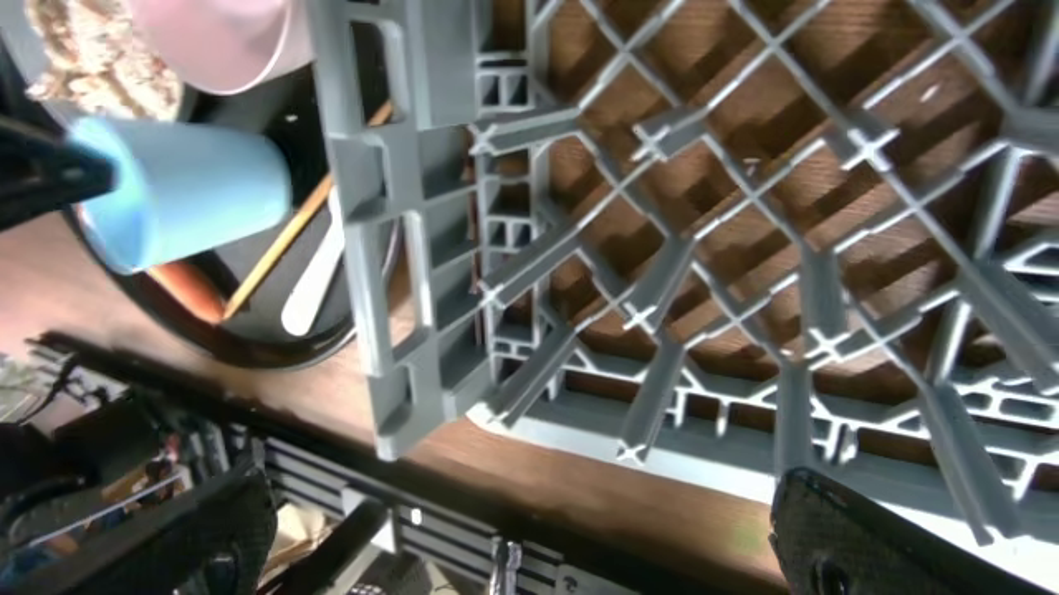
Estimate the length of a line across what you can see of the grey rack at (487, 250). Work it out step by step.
Actual size ≈ 25.0 cm
Edge pixels: (349, 281), (1039, 281)
Apparent size = 1039 - 349 = 690 px
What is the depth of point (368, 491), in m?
0.399
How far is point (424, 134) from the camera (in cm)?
22.4
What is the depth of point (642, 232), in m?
0.254
